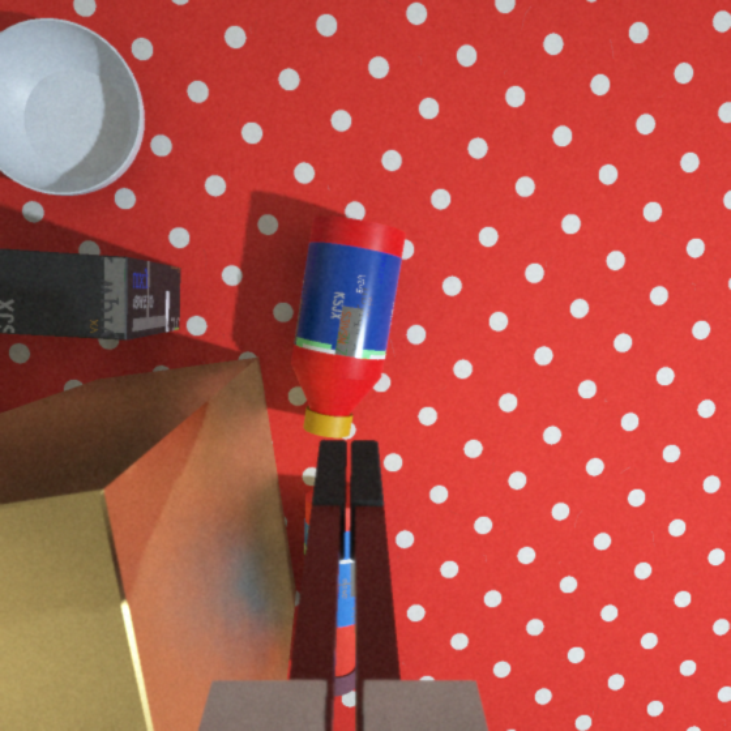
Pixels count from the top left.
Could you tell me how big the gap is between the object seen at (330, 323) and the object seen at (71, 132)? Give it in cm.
10.8
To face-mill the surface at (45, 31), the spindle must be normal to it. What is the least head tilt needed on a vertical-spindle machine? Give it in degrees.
73
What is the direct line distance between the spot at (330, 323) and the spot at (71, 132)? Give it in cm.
20.1
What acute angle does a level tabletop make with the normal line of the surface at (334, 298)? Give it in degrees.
73
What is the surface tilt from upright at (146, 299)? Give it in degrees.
0
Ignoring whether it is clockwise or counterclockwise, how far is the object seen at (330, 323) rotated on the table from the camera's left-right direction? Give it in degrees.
80
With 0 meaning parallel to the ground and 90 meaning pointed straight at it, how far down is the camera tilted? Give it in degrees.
82
